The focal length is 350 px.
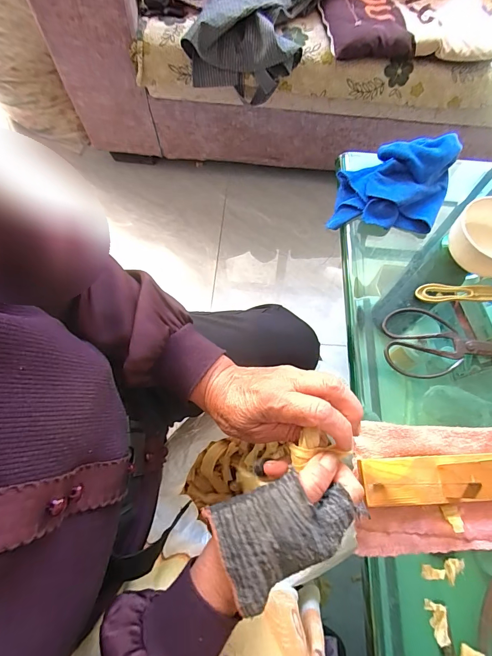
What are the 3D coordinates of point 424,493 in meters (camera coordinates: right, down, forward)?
(0.190, 0.175, 0.364)

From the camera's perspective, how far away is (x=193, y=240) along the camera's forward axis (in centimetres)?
105.2

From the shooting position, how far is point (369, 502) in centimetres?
36.3

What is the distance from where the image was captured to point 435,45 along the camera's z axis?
28.50 inches

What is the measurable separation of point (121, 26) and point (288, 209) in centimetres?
58.2

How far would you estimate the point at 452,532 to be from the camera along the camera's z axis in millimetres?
362

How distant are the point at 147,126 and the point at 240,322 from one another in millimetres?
817

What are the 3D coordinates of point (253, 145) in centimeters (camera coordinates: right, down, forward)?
(2.4, -53.1, 99.4)

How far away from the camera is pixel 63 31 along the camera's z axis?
77.1 cm

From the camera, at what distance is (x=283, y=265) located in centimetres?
102.6

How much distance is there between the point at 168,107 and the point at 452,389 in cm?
96.2

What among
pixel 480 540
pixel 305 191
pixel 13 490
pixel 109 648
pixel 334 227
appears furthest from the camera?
pixel 305 191

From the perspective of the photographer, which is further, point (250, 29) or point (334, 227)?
point (250, 29)

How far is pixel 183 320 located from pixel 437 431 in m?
0.316

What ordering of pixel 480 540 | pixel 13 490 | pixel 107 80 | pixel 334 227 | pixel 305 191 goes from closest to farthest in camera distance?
pixel 13 490, pixel 480 540, pixel 334 227, pixel 107 80, pixel 305 191

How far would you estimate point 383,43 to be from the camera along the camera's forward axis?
73.7cm

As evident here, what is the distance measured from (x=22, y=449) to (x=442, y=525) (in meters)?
0.397

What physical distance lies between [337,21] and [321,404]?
3.004ft

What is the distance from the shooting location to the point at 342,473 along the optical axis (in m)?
0.262

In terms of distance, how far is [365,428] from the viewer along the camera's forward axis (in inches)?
15.94

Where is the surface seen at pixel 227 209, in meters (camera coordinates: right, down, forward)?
(-0.054, -0.368, 1.066)

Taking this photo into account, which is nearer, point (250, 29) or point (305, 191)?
point (250, 29)

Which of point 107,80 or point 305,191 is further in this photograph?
point 305,191
